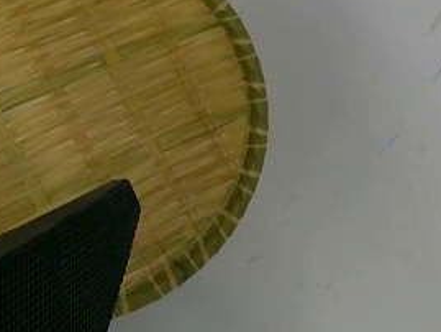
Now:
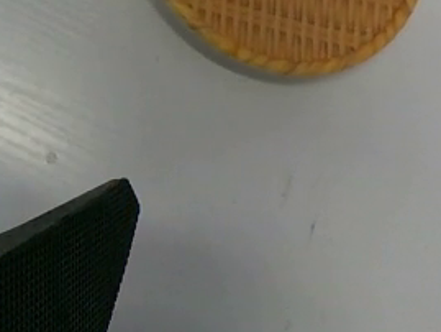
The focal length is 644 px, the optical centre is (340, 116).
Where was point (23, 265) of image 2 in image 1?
on the gripper
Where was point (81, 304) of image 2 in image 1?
on the gripper
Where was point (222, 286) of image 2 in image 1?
[358, 74]
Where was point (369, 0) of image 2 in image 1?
out of view
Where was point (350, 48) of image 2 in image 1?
out of view
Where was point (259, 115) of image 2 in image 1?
out of view
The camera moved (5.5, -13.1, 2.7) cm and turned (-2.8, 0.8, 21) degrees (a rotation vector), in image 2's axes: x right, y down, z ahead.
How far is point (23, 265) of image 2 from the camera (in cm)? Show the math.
Same point in image 1: it moves with the camera, so can't triangulate
Depth by eye ≈ 9.8 cm
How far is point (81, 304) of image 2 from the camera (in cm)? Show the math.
Same point in image 1: it moves with the camera, so can't triangulate
Depth by eye ≈ 11.9 cm
